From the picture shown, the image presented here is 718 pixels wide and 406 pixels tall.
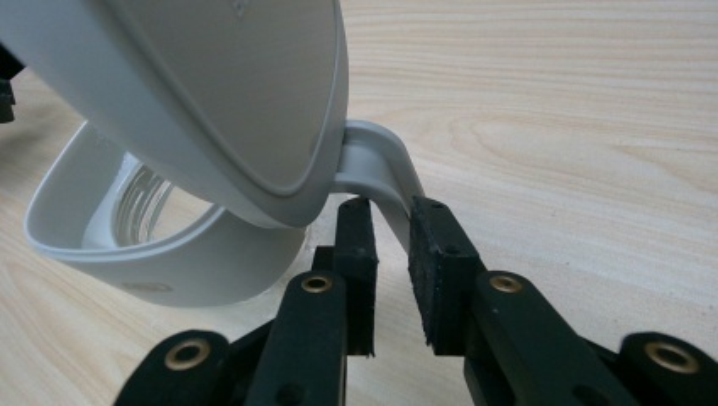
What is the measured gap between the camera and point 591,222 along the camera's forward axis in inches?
6.43

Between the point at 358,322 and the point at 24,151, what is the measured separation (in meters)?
0.433

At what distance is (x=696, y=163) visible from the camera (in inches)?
6.48

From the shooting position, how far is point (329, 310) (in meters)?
0.063

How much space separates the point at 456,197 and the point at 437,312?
0.121 metres

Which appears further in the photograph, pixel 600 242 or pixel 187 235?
pixel 600 242

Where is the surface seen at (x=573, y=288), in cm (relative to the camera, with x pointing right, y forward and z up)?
(8.9, 15.1, -3.5)

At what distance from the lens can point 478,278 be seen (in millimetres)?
74

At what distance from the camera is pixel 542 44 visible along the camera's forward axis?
0.232 meters

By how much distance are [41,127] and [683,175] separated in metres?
0.515

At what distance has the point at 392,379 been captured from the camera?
152 millimetres

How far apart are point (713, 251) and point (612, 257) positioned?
3.5 cm

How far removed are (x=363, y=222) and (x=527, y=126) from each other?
0.152 m

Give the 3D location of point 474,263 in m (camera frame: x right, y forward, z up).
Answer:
(0.024, 0.074, -0.012)

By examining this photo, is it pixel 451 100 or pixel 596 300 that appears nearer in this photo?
pixel 596 300

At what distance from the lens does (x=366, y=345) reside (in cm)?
7.8

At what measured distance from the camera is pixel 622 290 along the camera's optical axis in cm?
14.6

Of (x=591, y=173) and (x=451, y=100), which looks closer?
(x=591, y=173)

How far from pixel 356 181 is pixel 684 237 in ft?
0.470

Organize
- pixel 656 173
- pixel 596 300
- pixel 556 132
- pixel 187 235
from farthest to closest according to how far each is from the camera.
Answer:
pixel 556 132
pixel 656 173
pixel 596 300
pixel 187 235

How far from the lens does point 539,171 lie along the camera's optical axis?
0.185 meters

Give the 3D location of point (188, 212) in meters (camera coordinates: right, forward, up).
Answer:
(-0.112, 0.241, -0.006)

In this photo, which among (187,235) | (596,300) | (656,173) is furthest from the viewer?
(656,173)
